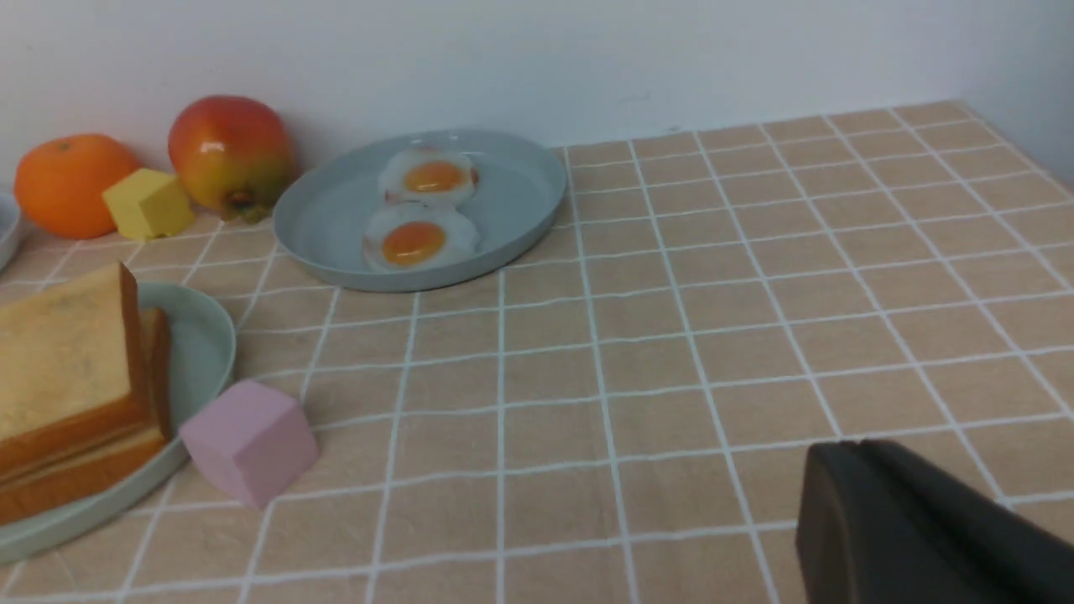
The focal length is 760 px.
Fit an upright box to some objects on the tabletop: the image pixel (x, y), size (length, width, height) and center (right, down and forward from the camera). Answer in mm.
pink cube: [251, 443]; [37, 35, 34]; [-118, 63, 322] mm

